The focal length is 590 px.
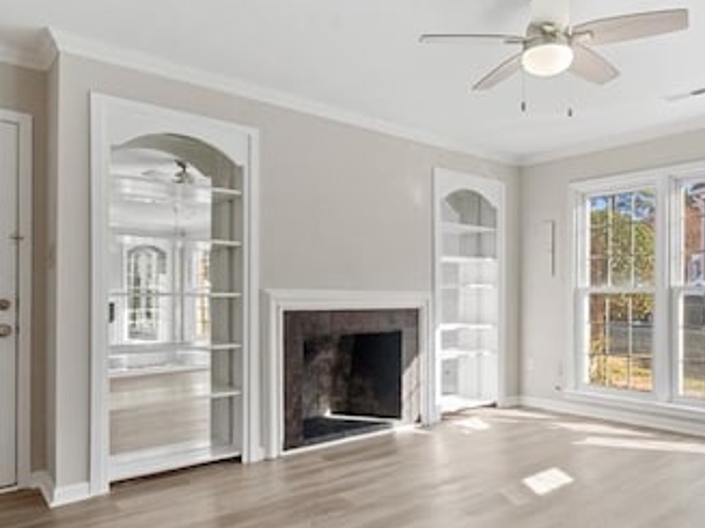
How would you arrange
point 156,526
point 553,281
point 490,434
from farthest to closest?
point 553,281 > point 490,434 > point 156,526

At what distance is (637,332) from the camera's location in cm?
493

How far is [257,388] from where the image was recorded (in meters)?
4.15

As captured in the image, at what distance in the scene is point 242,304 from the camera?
4.15 meters

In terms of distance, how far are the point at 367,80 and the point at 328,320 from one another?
1735 millimetres

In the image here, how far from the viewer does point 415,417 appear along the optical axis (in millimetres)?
4968

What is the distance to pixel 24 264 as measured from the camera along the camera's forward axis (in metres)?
3.74

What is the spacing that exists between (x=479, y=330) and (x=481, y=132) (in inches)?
79.0

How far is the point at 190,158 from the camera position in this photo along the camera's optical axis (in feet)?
14.9

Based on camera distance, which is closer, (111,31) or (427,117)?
(111,31)

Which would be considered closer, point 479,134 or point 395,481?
point 395,481

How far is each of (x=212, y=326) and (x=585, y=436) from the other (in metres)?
2.97

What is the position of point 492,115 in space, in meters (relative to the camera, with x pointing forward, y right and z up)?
(4.60, 1.12, 1.16)

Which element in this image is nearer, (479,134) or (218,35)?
(218,35)

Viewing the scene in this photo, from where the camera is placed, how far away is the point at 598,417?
5041 millimetres

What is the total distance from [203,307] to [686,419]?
4.36 metres

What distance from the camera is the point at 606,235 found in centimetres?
525

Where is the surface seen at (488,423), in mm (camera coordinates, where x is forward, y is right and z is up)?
(4995, 1206, -1402)

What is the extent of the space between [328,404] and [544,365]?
2.19m

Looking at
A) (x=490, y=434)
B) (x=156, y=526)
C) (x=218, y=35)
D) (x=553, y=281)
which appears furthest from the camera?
(x=553, y=281)

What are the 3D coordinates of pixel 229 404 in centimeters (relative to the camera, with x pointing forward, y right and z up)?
(422, -83, -99)

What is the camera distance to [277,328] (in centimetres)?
422

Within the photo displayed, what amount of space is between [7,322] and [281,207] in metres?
1.77
